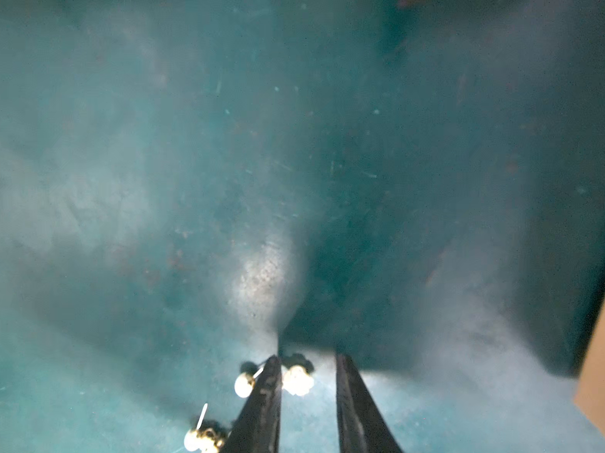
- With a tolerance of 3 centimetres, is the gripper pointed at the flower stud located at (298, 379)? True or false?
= true
